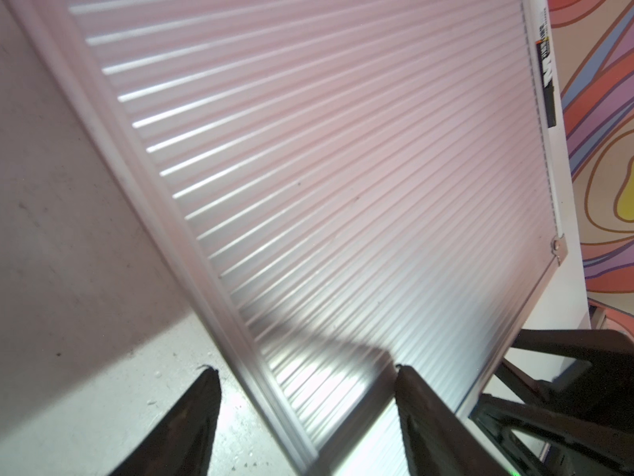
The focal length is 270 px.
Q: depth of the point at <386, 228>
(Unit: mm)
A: 91
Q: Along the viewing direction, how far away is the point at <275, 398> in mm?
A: 74
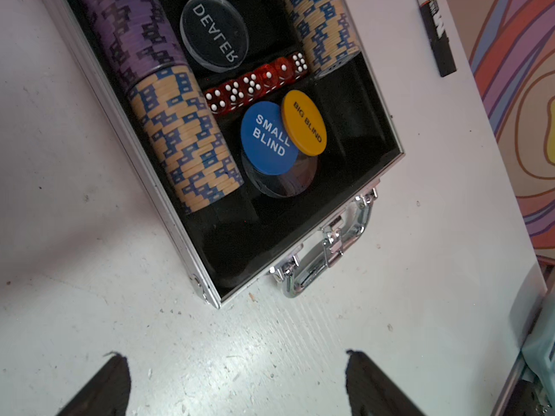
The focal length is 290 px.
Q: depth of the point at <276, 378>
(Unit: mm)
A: 209
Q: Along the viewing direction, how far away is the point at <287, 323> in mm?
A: 220
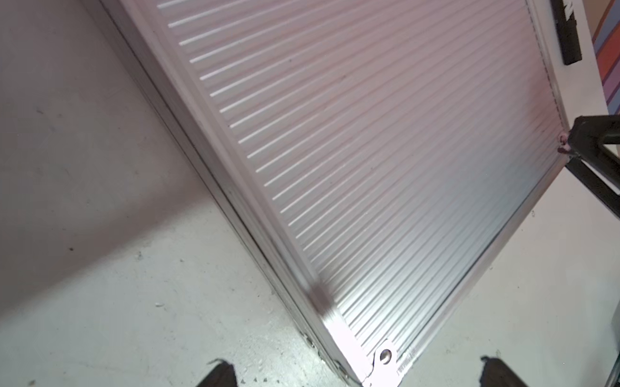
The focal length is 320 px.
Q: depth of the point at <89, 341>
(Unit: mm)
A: 140
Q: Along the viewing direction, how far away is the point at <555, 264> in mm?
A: 291
